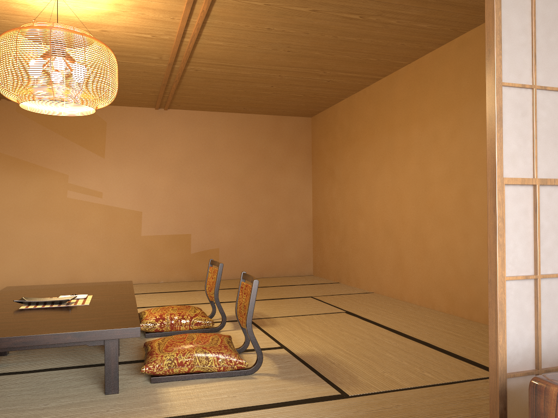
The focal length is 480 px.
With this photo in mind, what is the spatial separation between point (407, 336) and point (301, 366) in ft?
3.60

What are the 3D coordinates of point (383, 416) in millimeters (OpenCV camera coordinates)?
(470, 888, 2163)

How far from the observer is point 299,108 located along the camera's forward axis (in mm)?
6984

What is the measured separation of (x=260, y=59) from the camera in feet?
15.9

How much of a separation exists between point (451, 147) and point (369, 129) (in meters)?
1.60

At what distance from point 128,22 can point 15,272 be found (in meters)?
4.03

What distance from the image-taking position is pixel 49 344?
229 cm

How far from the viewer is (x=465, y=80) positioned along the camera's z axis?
166 inches

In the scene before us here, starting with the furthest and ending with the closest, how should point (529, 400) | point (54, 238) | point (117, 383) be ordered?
1. point (54, 238)
2. point (117, 383)
3. point (529, 400)

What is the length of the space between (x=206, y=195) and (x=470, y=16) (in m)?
4.36

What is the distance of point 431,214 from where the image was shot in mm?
4702

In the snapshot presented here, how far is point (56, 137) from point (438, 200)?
4989 millimetres

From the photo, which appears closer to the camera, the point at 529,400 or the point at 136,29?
the point at 529,400

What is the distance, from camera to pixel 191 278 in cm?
705

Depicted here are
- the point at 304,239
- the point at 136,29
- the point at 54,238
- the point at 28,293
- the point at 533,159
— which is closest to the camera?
the point at 533,159

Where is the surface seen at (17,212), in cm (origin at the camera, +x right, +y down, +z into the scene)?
(-344, -8, 635)

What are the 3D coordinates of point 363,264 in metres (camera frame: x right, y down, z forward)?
(1.05, 0.57, 6.04)

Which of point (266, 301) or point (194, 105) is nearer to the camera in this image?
point (266, 301)

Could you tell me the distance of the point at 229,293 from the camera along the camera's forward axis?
19.3 ft

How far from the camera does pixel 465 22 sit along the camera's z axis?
3973mm

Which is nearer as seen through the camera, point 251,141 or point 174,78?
point 174,78

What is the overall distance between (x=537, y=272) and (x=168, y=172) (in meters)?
6.02

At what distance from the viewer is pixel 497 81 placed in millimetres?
1440
